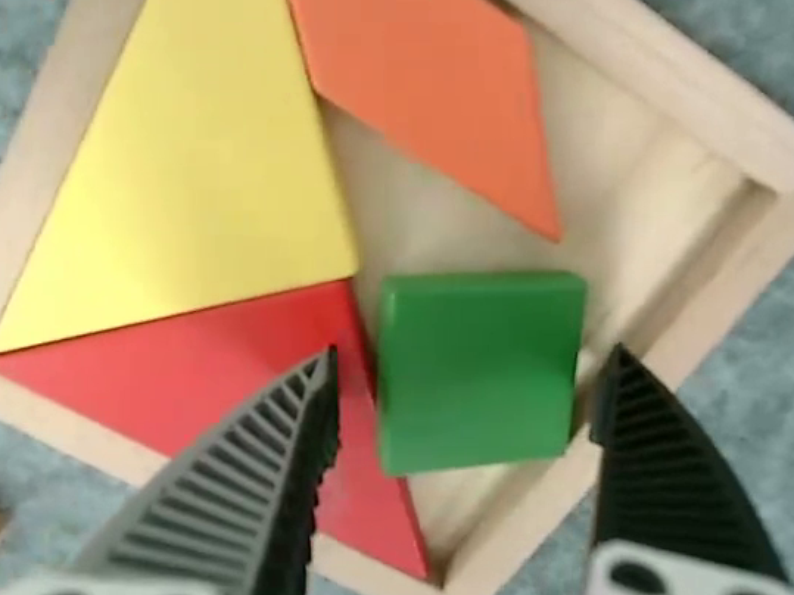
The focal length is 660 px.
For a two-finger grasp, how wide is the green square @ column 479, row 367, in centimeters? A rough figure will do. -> ~4 centimeters
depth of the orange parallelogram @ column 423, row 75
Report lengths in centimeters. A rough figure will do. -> ~10 centimeters
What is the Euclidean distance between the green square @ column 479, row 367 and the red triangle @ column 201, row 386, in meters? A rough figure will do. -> ~0.05 meters
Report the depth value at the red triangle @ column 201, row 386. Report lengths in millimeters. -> ~123 millimeters
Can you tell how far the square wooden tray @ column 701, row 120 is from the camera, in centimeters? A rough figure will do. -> ~11 centimeters
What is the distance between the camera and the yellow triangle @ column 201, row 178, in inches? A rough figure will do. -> ~4 inches
